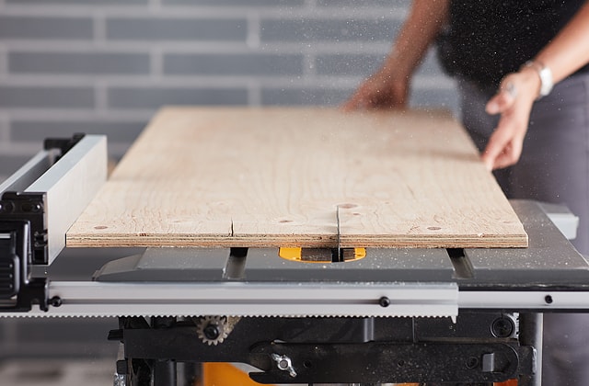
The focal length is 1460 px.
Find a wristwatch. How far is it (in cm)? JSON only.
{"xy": [543, 76], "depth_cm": 185.2}
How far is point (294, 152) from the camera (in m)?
2.08
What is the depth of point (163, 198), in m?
1.81
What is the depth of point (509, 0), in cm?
172.6
